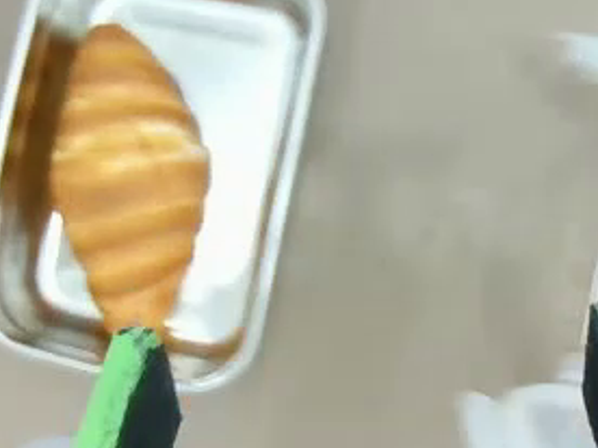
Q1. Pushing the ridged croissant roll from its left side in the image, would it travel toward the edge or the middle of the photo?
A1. the middle

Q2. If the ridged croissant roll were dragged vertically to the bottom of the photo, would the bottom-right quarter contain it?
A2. no

